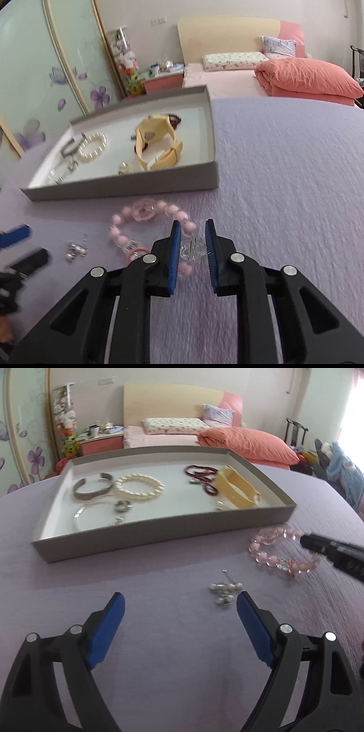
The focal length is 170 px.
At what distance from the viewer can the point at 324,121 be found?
0.20 metres

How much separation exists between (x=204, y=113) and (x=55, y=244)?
283mm

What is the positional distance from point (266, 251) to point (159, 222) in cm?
9.5

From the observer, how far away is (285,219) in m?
0.13

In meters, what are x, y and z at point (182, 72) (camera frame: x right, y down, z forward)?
(-0.010, -1.123, 1.522)

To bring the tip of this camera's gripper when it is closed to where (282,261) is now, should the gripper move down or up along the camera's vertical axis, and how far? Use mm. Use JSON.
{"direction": "down", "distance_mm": 25}

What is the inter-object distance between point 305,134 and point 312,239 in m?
0.15

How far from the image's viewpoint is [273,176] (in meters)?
0.16

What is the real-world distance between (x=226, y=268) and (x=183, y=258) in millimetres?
57

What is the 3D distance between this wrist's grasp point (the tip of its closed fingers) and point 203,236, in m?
0.01

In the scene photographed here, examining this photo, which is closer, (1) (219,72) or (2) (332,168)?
(2) (332,168)

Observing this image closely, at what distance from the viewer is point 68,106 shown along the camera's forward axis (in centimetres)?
114.9

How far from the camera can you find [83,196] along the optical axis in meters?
0.19

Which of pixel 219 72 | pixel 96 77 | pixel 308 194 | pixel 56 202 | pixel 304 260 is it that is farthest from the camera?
pixel 96 77

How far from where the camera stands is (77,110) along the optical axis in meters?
1.26

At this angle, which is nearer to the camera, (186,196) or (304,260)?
(304,260)

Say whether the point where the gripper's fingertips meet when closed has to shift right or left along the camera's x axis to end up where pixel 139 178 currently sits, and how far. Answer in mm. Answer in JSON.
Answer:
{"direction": "left", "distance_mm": 49}

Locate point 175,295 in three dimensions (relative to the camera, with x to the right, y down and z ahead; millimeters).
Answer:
(-6, 85, 108)

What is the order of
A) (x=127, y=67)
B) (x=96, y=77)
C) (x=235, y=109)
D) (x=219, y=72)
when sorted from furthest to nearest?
1. (x=127, y=67)
2. (x=96, y=77)
3. (x=219, y=72)
4. (x=235, y=109)

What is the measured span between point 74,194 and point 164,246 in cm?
16.3

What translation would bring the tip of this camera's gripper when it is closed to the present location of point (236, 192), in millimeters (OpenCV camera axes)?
(41, -27, 27)

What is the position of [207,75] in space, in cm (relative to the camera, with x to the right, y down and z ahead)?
(20.5, -91.7, 128.1)

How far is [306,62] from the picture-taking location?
66.1 cm

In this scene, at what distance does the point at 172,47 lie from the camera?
1.55 meters

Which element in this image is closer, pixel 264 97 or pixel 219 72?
pixel 264 97

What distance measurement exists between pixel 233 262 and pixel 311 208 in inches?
4.34

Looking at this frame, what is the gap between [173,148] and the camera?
180 mm
